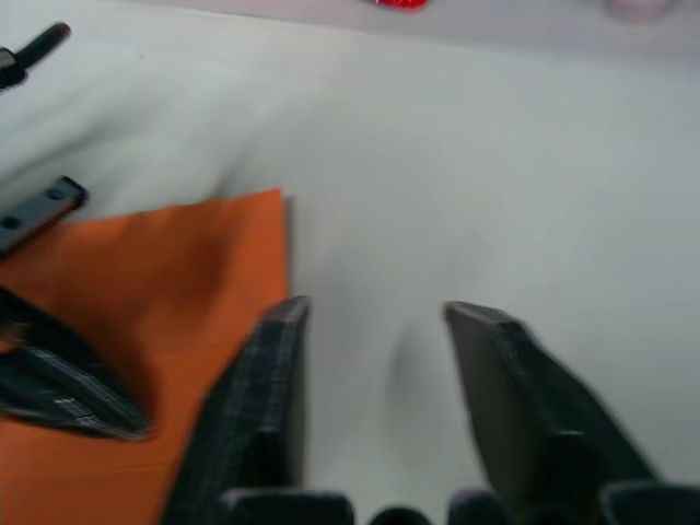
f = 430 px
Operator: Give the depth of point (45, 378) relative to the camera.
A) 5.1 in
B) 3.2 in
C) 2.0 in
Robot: A)
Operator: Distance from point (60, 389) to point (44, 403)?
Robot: 0.2 in.
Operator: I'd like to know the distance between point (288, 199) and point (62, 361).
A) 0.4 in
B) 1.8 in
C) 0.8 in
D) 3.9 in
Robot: D)
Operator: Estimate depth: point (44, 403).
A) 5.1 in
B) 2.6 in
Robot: A)
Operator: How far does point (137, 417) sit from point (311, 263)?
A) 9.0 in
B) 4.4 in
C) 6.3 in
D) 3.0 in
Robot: D)
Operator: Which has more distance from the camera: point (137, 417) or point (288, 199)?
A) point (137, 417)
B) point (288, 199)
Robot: B)
